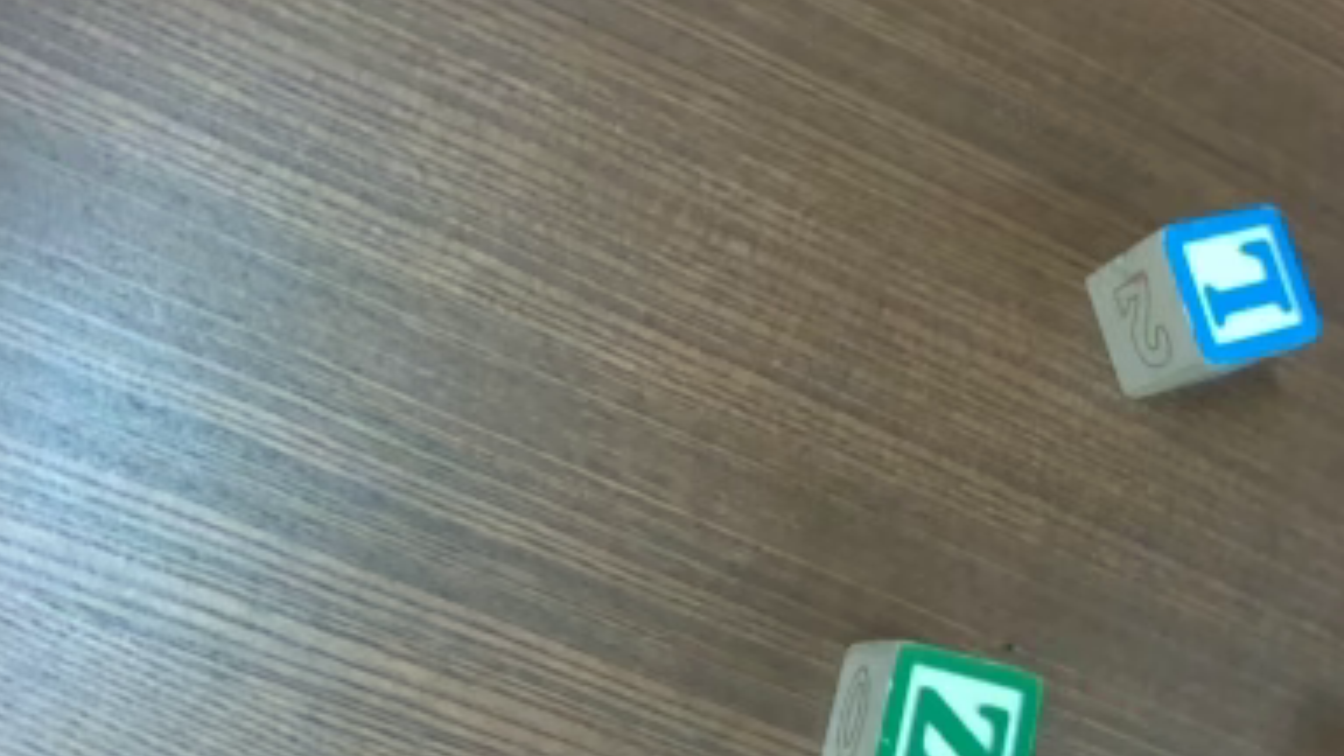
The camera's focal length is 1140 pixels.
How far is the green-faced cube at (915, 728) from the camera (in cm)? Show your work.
Physical size ~ 3.8 cm
Edge pixels: (835, 709), (1026, 755)
Size in the image = sqrt((1026 - 835)**2 + (755 - 709)**2) = 196 px
Distance = focal length * physical size / size in the image = 1140 * 3.8 / 196 = 22.1 cm
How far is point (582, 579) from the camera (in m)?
0.23
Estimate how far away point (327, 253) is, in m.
0.23
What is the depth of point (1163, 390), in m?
0.27
